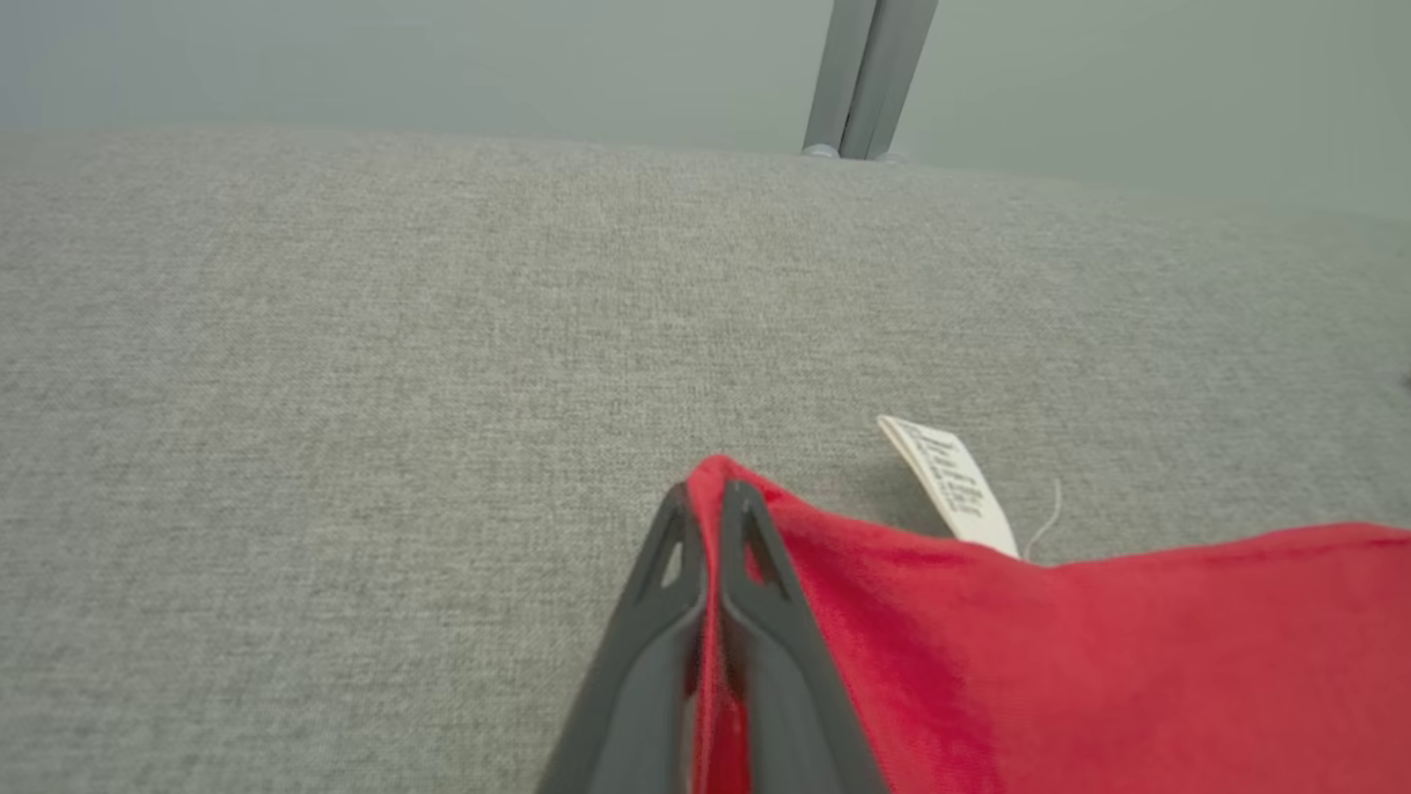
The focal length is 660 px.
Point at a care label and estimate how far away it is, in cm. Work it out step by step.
Location: (949, 480)
Opposite edges: (911, 420), (1002, 553)
Apparent span = √((1002 − 911)² + (553 − 420)²) = 161 px
Actual span ≈ 3.2 cm
Depth = focal length × actual span / apparent span = 660 × 3.2 / 161 = 13.1 cm
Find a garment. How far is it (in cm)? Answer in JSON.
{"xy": [1180, 747], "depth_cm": 10.7}
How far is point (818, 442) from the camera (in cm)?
14.7
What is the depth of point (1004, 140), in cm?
53.6
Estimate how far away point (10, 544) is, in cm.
11.3
